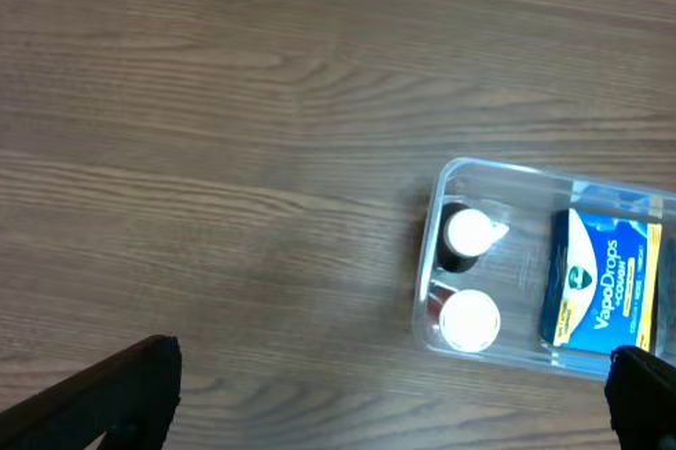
What's the forward offset of the container at <521, 194> from the fingertips along the tool axis? Measure in metres. Leave out the unit.

0.252

You're trying to reach the container at <521, 194>. Move left or right?

right

